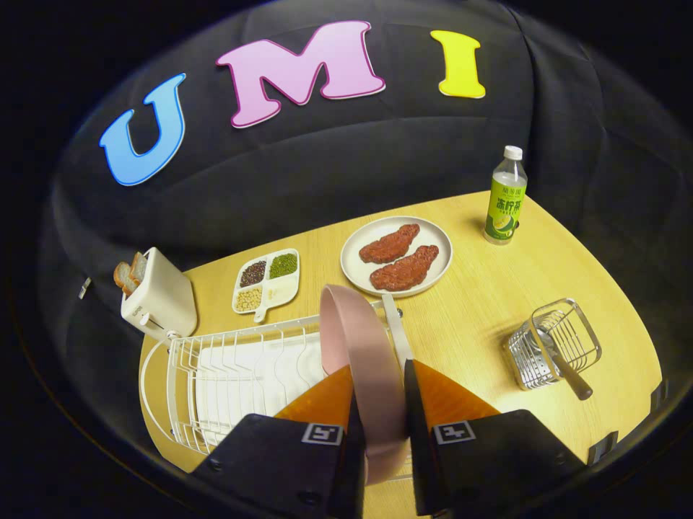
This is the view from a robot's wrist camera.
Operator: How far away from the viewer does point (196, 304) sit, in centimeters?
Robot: 44.4 cm.
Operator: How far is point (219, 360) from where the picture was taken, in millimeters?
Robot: 320 mm.
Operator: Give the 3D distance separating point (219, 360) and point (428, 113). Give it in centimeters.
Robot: 71.6 cm.
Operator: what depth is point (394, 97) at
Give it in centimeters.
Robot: 39.5 cm.
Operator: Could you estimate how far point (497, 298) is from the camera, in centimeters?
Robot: 29.8 cm.
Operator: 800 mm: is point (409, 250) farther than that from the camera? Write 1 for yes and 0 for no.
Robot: 0
